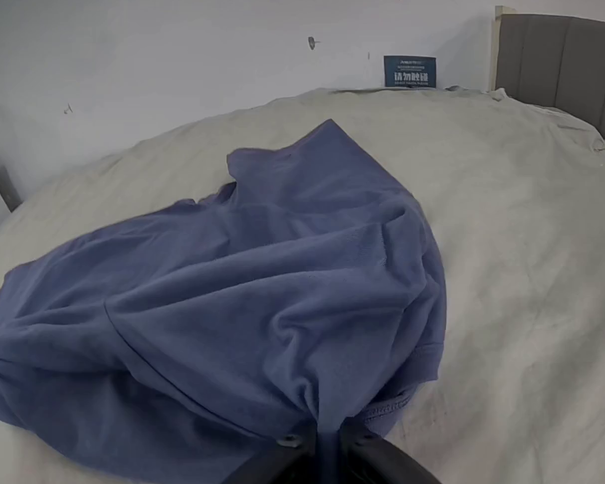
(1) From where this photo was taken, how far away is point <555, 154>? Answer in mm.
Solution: 294 mm.
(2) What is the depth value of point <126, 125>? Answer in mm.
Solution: 934 mm.
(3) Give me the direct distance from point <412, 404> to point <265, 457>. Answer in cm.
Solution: 8.8 cm.
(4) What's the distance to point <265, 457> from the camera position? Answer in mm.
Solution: 65 mm.
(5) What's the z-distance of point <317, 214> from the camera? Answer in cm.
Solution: 23.5 cm.
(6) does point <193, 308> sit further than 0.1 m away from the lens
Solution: Yes.
